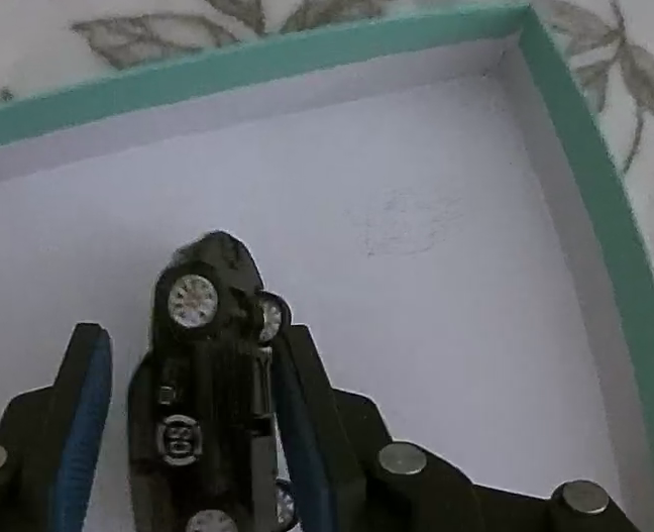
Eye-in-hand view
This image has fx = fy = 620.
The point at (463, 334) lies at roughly 14.8 centimetres from the camera.
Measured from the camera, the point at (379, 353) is 14.6 centimetres away.
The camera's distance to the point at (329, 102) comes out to 15.8 centimetres.
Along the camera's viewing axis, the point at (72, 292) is 14.3 centimetres out.
